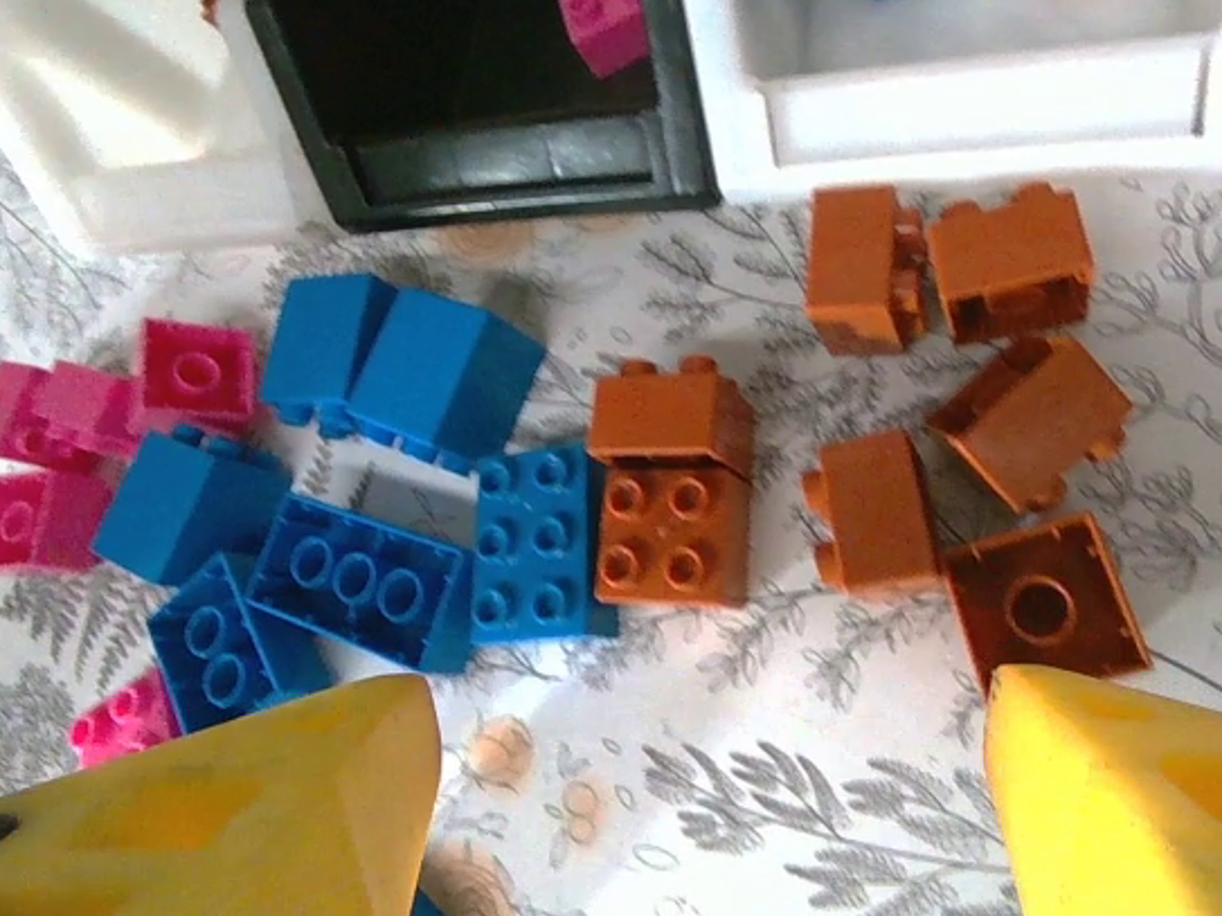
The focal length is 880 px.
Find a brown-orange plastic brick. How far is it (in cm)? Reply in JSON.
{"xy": [1013, 264], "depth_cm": 18.5}
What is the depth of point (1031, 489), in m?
0.17
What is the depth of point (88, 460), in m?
0.30
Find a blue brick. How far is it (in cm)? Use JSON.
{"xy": [196, 496], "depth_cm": 24.6}
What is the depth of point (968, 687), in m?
0.19
